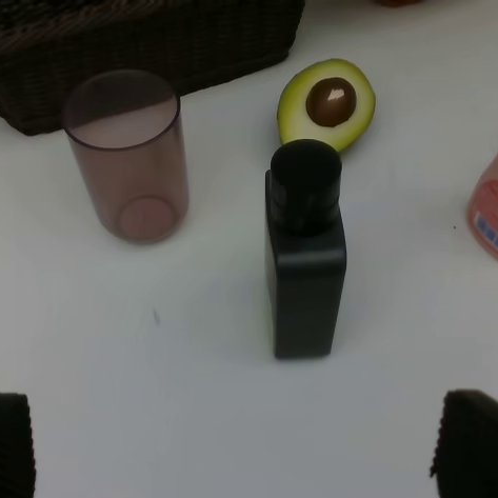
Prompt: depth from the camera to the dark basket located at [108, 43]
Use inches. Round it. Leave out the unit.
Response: 18

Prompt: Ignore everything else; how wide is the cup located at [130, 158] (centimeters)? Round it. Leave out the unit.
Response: 6

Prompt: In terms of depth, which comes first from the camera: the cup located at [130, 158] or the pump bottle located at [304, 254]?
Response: pump bottle

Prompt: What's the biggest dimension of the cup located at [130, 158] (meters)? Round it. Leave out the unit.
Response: 0.11

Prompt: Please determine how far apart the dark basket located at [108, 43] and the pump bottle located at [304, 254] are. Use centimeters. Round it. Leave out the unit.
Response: 24

